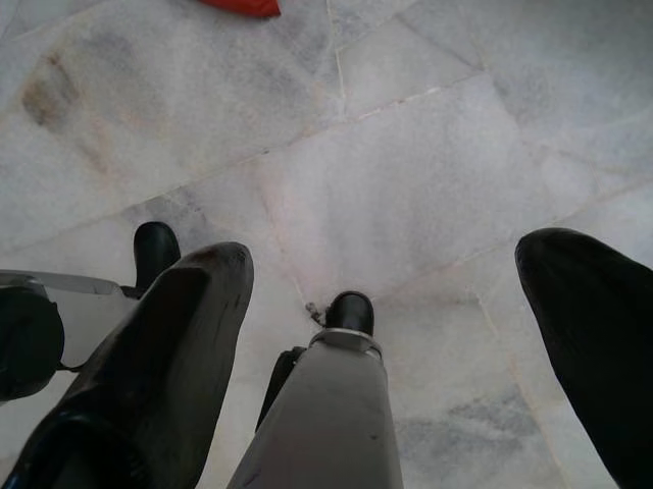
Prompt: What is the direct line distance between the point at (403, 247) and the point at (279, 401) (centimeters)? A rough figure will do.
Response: 47 cm

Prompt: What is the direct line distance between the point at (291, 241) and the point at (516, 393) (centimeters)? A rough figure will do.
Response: 41 cm

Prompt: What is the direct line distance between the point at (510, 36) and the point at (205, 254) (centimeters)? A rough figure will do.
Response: 65 cm

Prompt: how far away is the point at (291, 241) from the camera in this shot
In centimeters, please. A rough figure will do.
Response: 64 cm

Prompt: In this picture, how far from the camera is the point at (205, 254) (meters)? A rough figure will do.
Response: 0.09 m

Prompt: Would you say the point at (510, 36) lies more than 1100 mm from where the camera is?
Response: no

